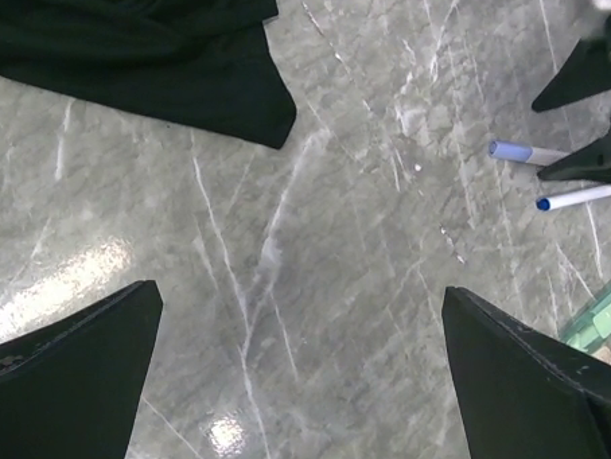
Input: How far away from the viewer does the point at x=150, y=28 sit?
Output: 296 millimetres
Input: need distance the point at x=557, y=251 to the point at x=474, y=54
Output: 162 millimetres
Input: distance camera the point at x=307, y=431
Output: 328 millimetres
